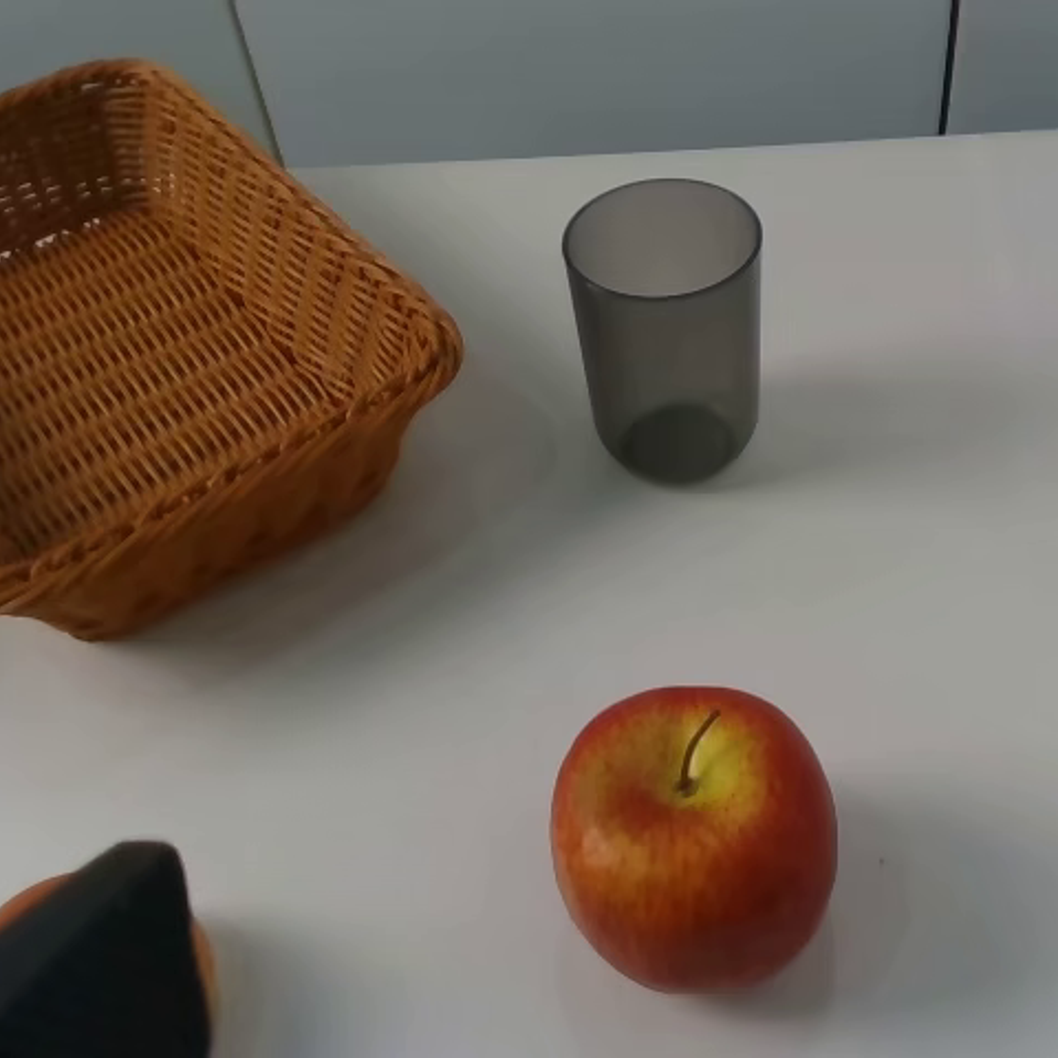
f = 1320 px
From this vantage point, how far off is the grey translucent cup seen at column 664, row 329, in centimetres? It's roughly 44.8 centimetres from the lens.
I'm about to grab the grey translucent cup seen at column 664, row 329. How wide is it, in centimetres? It measures about 6.4 centimetres.
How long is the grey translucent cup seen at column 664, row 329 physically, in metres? 0.112 metres or so.
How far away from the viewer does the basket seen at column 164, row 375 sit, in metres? 0.560 metres, roughly.
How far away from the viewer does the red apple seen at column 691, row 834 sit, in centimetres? 33.6 centimetres.
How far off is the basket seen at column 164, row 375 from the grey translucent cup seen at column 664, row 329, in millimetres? Around 237 millimetres.
